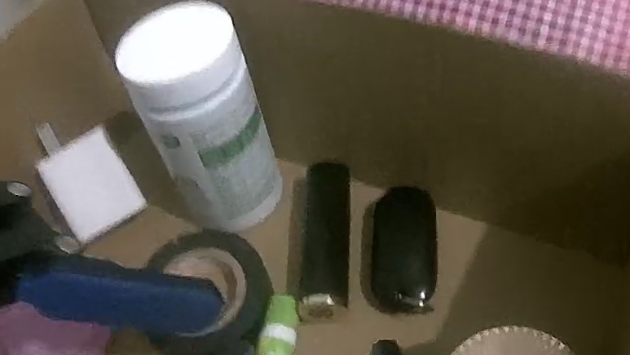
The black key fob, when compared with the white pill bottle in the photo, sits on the right.
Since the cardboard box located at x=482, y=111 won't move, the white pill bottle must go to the right in the image to meet it.
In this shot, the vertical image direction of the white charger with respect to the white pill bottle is down.
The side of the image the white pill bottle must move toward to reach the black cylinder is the right.
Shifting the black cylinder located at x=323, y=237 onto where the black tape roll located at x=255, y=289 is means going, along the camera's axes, 3.0cm to the left, 2.2cm down and 1.0cm back.
